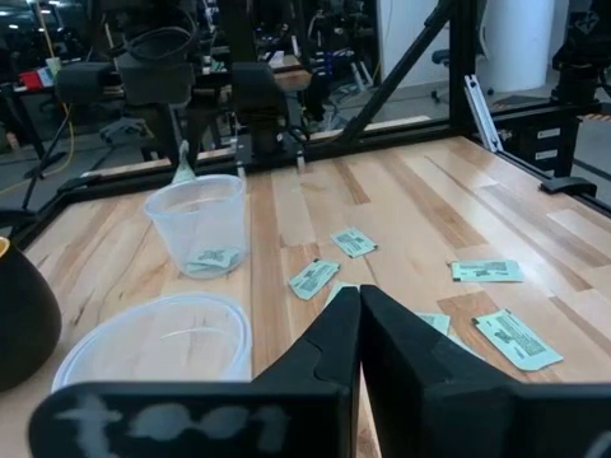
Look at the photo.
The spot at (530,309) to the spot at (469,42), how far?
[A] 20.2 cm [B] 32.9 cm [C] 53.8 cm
[C] 53.8 cm
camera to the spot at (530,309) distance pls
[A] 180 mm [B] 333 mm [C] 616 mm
[B] 333 mm
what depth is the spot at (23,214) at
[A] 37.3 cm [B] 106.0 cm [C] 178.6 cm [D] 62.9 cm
[D] 62.9 cm
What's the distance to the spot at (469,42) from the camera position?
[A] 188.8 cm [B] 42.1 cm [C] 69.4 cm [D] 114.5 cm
[C] 69.4 cm
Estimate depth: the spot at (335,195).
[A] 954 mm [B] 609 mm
[B] 609 mm
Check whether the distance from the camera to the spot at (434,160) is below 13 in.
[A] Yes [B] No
[B] No
